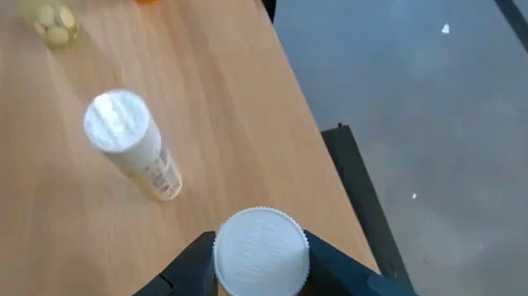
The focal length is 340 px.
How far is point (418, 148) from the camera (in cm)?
121.3
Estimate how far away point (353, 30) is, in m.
1.334
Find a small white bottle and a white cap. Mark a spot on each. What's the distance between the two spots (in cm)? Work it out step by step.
Small white bottle: pixel (119, 123), depth ≈ 9.2 cm
White cap: pixel (262, 245), depth ≈ 9.0 cm
Difference across the image ≈ 5.1 cm
Depth difference = 9.2 - 9.0 = 0.2 cm
Total distance = √(difference across the image² + depth difference²) = √(5.1² + 0.2²) = 5.1 cm
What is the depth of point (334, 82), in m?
1.277
